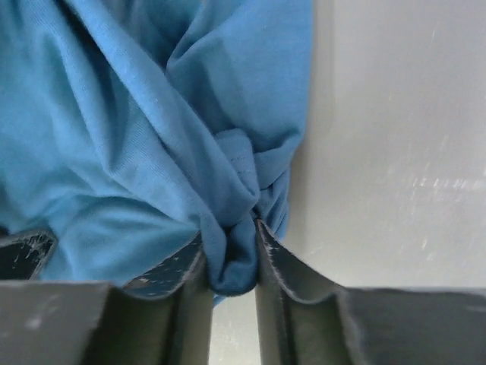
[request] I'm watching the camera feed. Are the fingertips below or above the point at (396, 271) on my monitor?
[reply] above
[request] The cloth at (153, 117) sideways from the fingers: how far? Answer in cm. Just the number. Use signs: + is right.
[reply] -3.4
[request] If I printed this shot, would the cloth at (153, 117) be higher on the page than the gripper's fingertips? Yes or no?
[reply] yes
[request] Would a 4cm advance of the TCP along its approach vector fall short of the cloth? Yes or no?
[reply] no
